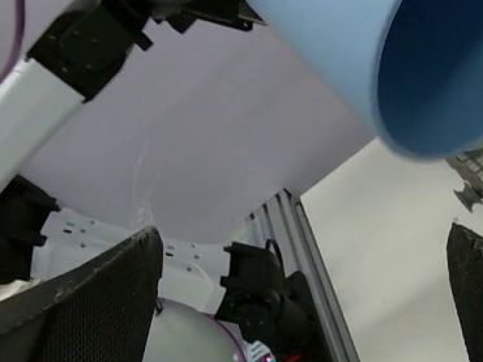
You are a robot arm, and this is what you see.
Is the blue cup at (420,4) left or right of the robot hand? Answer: right
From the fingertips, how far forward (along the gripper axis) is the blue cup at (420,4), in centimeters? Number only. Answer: 12
